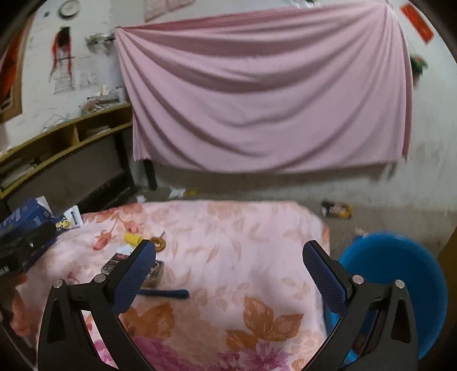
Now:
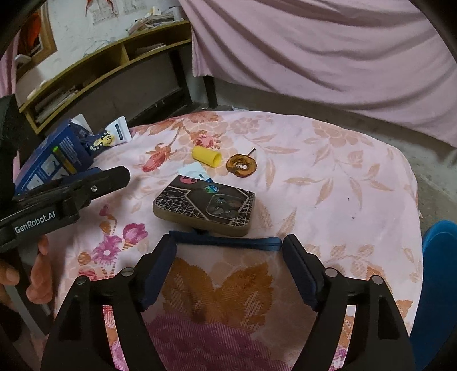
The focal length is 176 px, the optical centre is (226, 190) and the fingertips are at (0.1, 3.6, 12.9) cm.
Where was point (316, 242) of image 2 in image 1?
[204, 286]
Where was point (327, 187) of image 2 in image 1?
[214, 250]
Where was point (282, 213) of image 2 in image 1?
[182, 272]
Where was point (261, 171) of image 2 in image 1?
[169, 247]
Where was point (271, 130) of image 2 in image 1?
[177, 216]
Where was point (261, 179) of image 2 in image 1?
[169, 252]
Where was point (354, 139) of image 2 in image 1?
[238, 210]
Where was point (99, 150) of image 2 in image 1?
[60, 231]
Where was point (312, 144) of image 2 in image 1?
[204, 222]
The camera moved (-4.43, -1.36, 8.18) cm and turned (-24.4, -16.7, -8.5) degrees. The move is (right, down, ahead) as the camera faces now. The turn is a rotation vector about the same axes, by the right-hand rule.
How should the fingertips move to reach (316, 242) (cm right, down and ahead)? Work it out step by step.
Match in image 1: (204, 286)
Lens distortion: too large to triangulate
Estimated depth ≈ 11.0 cm
Right of the camera ≈ 6.4 cm
Down from the camera ≈ 3.7 cm
Offset = (right, down, depth) - fingertips = (6.4, 3.7, 11.0) - (0.1, 3.6, 12.9) = (6.3, 0.1, -1.9) cm
Between the fingers? no
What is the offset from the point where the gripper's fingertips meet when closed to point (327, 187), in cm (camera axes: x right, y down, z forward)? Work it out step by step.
Match in image 1: (214, 250)
Lens distortion: too large to triangulate
Estimated depth ≈ 13.5 cm
Right of the camera ≈ 8.8 cm
Down from the camera ≈ -0.2 cm
Offset = (right, down, depth) - fingertips = (8.8, -0.2, 13.5) - (0.1, 3.6, 12.9) = (8.7, -3.8, 0.6) cm
Between the fingers? no
